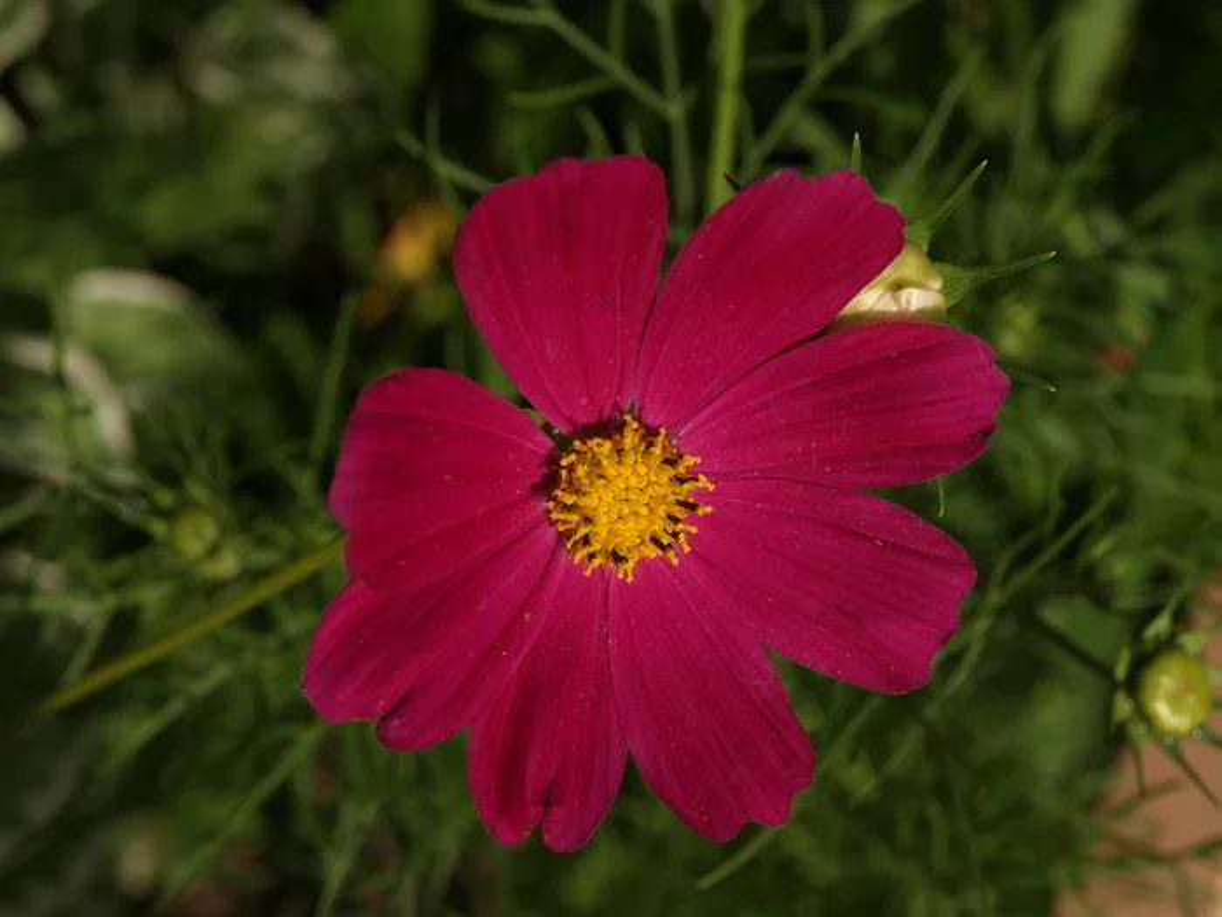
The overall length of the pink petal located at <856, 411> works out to 33 millimetres.
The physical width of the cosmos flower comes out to 71 millimetres.
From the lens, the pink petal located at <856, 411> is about 177 millimetres away.
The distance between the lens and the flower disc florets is 185 millimetres.
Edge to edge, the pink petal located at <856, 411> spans 15 millimetres.
